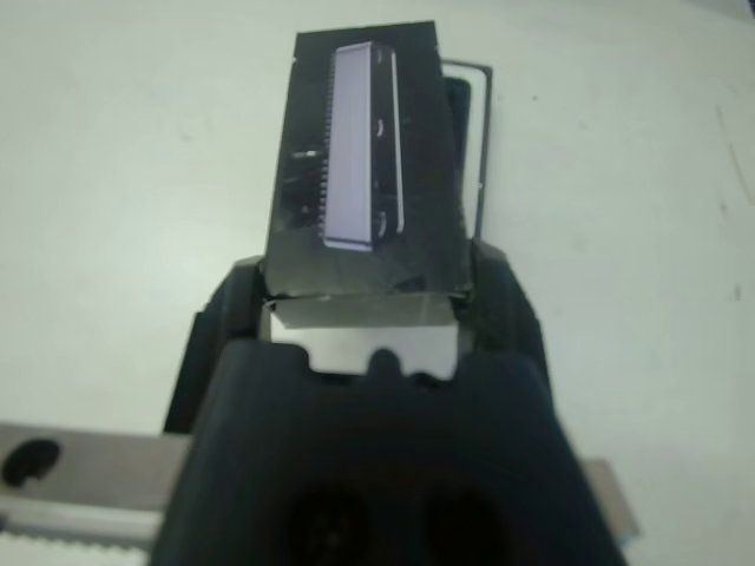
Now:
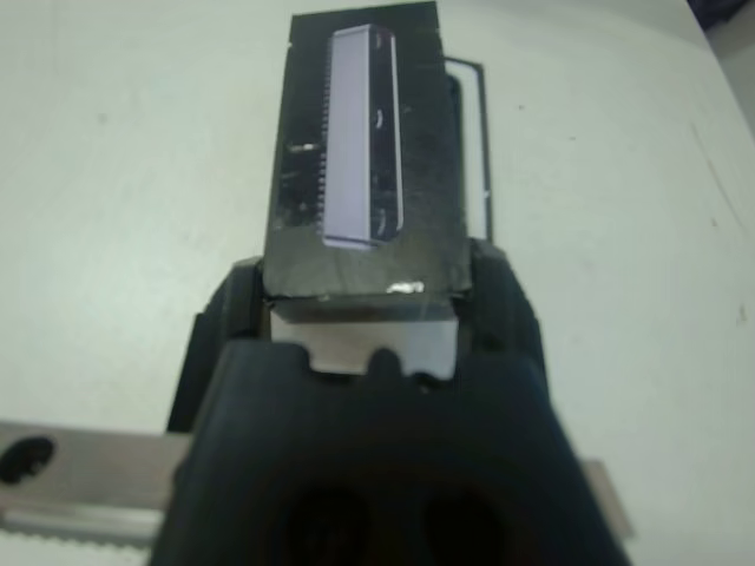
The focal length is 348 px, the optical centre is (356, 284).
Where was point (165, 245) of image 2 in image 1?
[227, 230]
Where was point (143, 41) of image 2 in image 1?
[205, 59]
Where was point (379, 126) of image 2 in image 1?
[380, 135]
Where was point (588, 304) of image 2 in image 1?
[576, 281]
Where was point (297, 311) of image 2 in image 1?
on the gripper
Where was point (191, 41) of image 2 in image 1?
[244, 56]
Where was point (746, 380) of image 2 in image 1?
[729, 354]
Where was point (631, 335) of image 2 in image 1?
[615, 309]
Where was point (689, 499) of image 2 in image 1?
[651, 451]
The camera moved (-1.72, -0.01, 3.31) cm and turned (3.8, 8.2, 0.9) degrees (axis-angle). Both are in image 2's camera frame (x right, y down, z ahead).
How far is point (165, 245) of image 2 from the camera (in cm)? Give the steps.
In image 1: (227, 230)
Lens distortion: small
Without the rotation = (227, 230) rotated by (-3.8, -8.2, -0.9) degrees = (167, 253)
Shift in y = 253 − 245 = 8 px, too small to triangulate
Depth by eye ≈ 13.7 cm
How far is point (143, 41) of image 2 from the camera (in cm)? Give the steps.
In image 1: (205, 59)
Lens distortion: small
Without the rotation = (205, 59) rotated by (-3.8, -8.2, -0.9) degrees = (146, 78)
Shift in y = 78 − 41 = 37 px
Pixels from centre = 78 − 284 = -206 px
Depth = (focal length × move down − pixels from centre × move ahead) ÷ shift = (348 × (-0.01) − (-206) × 3.31) ÷ 37 = (-3.48 − (-681.86)) ÷ 37 = 678.38 ÷ 37 = 18.3 cm
